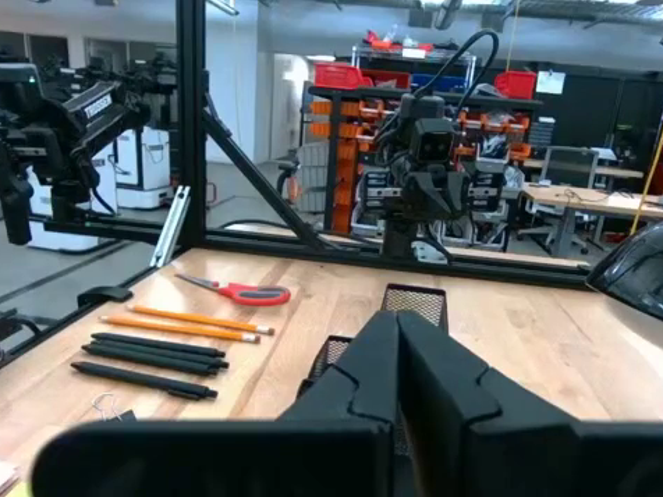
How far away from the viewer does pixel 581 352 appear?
51.0 cm

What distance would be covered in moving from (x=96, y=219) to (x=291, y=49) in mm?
4201

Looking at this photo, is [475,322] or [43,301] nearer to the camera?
[475,322]

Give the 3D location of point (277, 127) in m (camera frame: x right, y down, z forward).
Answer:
(-0.558, -1.272, 4.774)

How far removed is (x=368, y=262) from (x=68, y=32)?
15.463 feet

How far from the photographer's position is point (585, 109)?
391.2 cm

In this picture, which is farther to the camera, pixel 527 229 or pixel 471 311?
pixel 527 229

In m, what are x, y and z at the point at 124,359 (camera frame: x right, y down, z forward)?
(-0.199, 0.107, 0.440)

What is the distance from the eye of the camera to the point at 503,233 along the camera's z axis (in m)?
2.243

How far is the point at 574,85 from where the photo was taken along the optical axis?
155.02 inches

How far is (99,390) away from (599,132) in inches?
176.22

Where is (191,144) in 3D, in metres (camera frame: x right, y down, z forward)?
(-0.225, -0.169, 0.738)

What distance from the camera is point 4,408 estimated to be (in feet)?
1.195

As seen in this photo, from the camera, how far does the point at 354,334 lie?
1.715 ft

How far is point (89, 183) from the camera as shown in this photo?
30.40 inches

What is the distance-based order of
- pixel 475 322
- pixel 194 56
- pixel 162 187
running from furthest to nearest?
1. pixel 162 187
2. pixel 194 56
3. pixel 475 322

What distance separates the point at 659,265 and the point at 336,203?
7.500 ft

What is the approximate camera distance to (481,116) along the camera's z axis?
2.180 meters

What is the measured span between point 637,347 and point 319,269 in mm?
444

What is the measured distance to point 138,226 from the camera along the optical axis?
2.596ft

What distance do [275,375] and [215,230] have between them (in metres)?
0.457

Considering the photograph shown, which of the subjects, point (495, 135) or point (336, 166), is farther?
point (336, 166)

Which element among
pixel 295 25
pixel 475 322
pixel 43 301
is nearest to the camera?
pixel 475 322
